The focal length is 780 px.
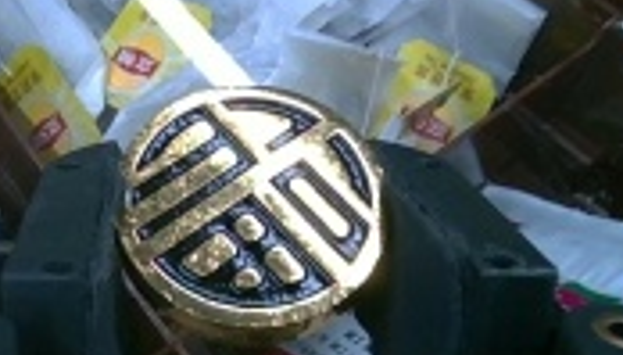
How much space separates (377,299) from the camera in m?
0.095

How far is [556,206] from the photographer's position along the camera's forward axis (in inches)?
8.06

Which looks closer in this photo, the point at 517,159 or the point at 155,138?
the point at 155,138

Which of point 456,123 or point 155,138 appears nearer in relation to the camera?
point 155,138

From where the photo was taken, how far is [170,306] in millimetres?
86

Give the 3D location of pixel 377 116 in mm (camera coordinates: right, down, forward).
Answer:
(15, -15, 191)

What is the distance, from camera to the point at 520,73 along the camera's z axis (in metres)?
0.209

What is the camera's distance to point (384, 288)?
0.303 feet

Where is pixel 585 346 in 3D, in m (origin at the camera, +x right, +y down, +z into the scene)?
(0.023, 0.014, 0.071)

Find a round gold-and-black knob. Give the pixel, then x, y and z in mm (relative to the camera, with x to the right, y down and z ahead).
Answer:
[248,213], at (-8, 4, 92)

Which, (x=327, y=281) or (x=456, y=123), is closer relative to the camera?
(x=327, y=281)

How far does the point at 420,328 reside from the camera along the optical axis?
0.275 ft

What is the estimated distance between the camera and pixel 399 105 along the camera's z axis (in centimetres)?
19.6

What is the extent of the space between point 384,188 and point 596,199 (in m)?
0.138

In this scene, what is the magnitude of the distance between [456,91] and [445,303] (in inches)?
5.01

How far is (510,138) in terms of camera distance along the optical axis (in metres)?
0.200

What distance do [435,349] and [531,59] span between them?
13.9cm

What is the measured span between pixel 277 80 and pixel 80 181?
93 mm
